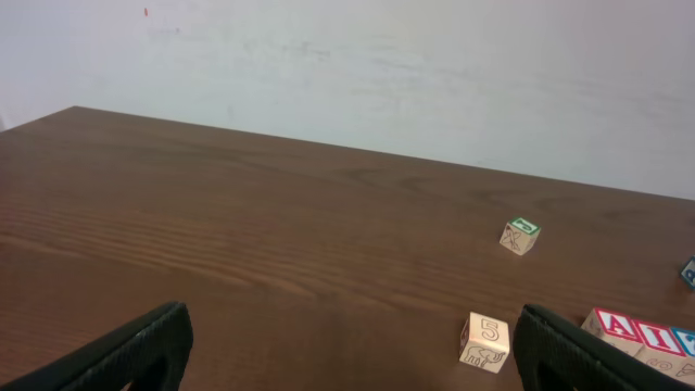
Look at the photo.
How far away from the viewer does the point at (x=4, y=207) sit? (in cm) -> 37.5 cm
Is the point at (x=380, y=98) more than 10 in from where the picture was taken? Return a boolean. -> true
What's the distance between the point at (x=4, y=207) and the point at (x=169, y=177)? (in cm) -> 16.4 cm
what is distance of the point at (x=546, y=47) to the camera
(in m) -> 0.548 m
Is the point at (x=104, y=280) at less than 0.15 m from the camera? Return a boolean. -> false
